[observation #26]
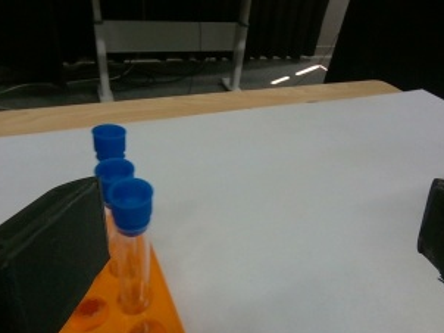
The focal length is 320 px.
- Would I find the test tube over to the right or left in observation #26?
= left
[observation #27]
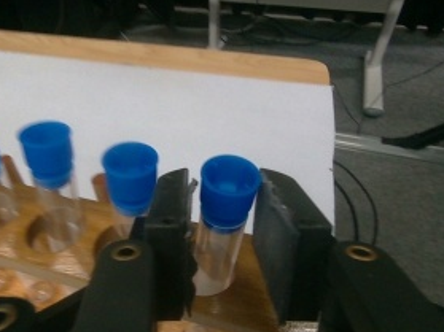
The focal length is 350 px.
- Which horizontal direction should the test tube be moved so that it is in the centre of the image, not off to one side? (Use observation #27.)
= right
